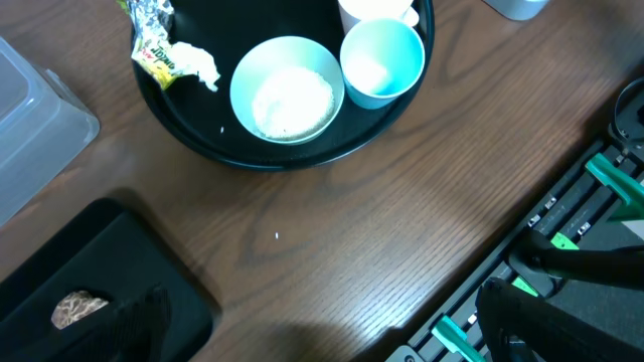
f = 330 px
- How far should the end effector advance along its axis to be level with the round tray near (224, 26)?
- Approx. 38.0 centimeters.
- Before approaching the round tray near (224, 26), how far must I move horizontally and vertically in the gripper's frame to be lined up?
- You'd move 12.5 centimeters left and 6.7 centimeters up.
